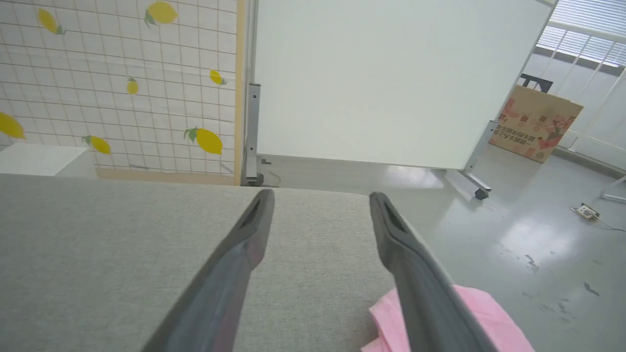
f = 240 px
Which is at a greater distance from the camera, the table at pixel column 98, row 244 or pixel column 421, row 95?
pixel column 421, row 95
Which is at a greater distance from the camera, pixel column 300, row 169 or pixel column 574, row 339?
pixel column 300, row 169
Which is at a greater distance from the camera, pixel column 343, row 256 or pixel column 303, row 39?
pixel column 303, row 39
